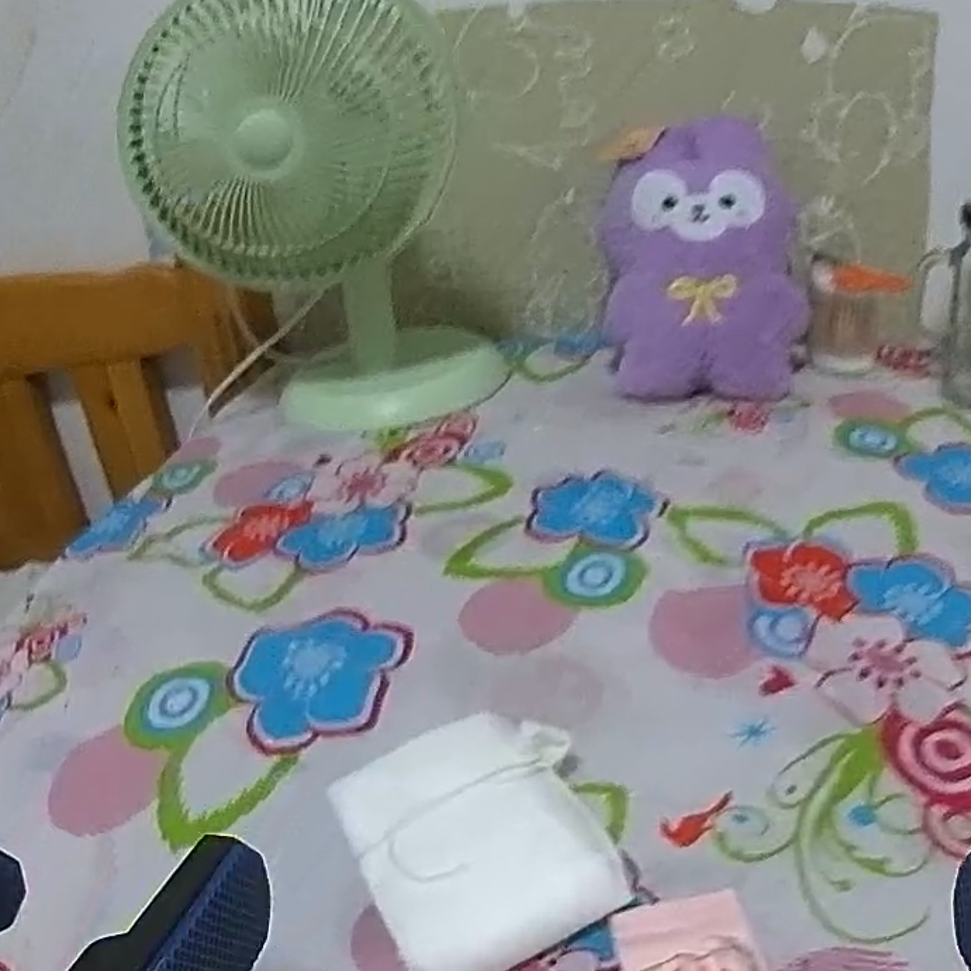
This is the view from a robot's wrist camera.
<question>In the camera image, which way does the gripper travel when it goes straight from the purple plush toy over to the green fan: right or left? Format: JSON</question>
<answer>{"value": "left"}</answer>
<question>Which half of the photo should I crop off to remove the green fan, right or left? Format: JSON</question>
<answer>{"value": "left"}</answer>
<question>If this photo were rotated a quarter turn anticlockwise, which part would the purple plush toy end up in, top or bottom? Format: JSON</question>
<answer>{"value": "top"}</answer>
